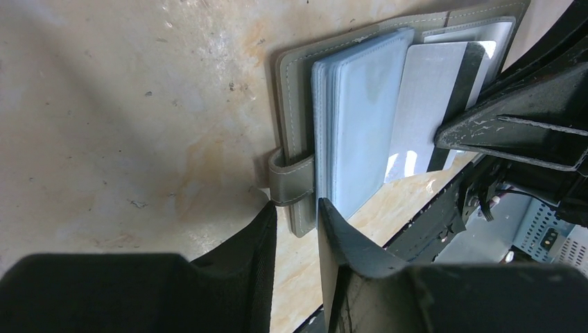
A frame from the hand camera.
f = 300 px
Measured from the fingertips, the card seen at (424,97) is 9.2 cm away.
